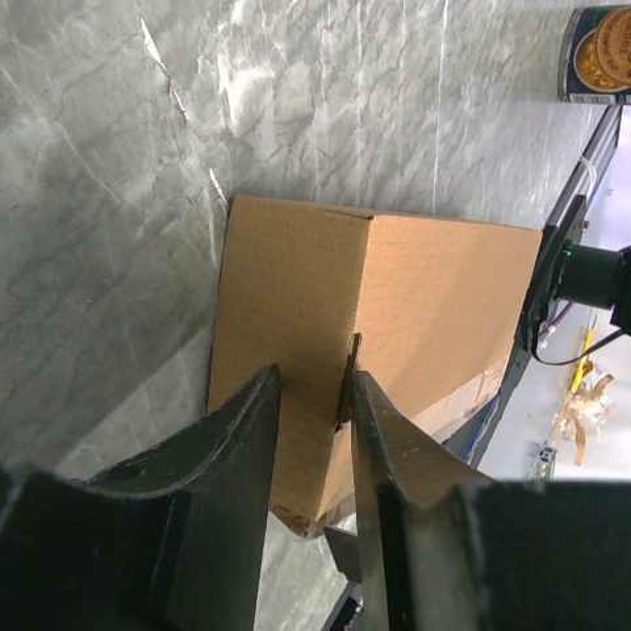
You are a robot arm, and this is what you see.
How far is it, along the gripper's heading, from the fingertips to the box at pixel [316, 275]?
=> 1.9 centimetres.
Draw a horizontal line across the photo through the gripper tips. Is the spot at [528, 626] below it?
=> Yes.
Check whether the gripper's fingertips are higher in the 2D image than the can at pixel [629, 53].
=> No.
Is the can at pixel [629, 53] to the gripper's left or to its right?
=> Right.
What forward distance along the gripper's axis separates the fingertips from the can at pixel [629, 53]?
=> 31.9 centimetres.
